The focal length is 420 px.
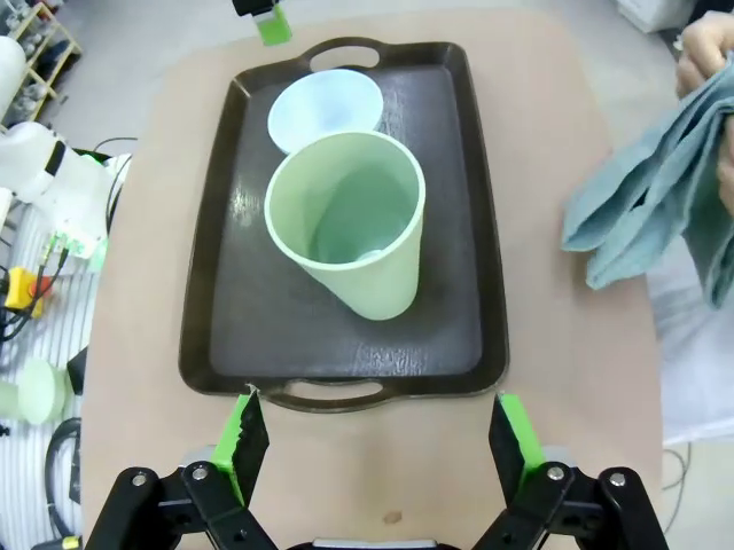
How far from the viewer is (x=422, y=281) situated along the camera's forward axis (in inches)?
14.01

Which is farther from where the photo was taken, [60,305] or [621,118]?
[621,118]

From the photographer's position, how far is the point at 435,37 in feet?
1.522

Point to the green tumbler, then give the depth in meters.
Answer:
(350, 224), 0.319 meters

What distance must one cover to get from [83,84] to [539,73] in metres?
2.911

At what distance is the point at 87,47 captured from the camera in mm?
2265

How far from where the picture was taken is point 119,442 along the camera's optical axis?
14.25 inches

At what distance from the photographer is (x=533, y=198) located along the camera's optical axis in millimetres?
371

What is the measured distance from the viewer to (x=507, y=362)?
0.304m

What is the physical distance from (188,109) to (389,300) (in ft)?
1.356

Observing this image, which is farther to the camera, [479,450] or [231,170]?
[231,170]

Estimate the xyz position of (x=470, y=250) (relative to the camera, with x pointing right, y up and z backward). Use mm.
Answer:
(86, 30, -357)

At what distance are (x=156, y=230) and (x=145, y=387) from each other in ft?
0.589

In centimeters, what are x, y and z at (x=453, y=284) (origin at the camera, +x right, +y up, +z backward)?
(6.9, 0.0, -34.9)

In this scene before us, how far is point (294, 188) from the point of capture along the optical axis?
0.243 metres

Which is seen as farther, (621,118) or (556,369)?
(621,118)

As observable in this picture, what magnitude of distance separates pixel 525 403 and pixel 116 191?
0.684m

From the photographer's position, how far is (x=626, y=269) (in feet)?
0.912
